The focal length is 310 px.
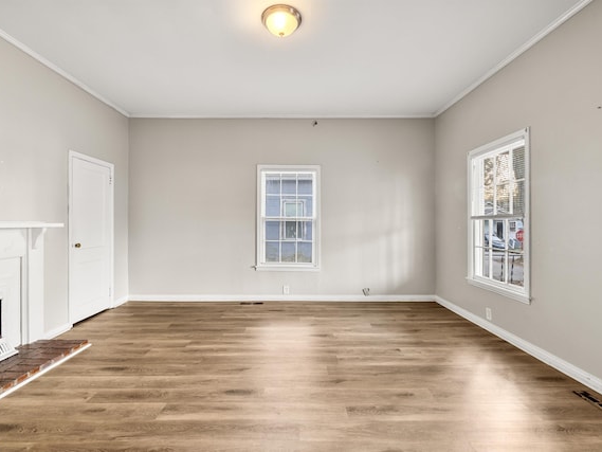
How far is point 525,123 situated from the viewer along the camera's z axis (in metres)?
2.89

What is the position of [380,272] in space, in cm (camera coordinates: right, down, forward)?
(123, 72, 481)

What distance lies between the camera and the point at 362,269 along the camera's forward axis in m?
4.81

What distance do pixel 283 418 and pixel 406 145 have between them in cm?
416

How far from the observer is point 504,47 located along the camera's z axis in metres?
2.90

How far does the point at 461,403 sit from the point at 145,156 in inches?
197

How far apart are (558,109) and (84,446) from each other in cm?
402

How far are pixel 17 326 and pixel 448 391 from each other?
3682mm

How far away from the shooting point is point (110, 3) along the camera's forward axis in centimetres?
243

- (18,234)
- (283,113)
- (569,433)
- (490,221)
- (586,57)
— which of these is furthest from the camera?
(283,113)

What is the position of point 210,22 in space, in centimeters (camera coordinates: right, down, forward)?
(-75, -168, 262)

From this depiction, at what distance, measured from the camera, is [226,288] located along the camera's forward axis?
4881 mm

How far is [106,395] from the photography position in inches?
88.1

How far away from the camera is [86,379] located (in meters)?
2.47

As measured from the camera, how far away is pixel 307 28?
8.69 ft

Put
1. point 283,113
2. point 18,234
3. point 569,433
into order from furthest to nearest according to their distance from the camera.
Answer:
point 283,113 → point 18,234 → point 569,433

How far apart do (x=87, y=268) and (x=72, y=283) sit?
1.03ft

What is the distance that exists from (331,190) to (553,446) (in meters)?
3.73

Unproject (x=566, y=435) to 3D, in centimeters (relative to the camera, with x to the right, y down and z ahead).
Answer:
(152, 119, 174)

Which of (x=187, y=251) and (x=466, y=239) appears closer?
(x=466, y=239)

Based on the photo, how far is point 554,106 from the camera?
8.37ft

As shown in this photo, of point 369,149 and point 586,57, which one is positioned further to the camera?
point 369,149

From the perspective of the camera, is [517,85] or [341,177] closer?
[517,85]
